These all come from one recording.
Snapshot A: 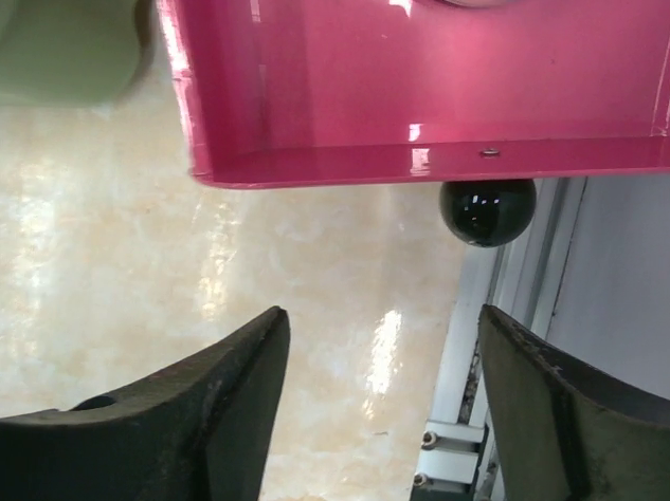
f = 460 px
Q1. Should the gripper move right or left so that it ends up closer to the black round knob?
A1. Right

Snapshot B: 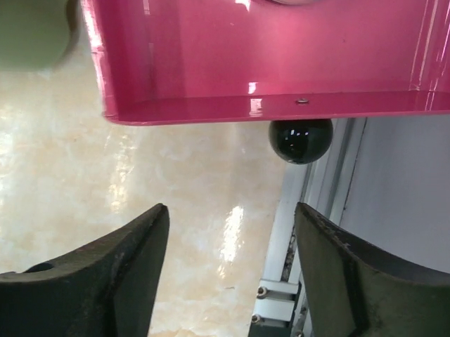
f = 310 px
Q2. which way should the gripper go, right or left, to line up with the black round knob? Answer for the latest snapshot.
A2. Right

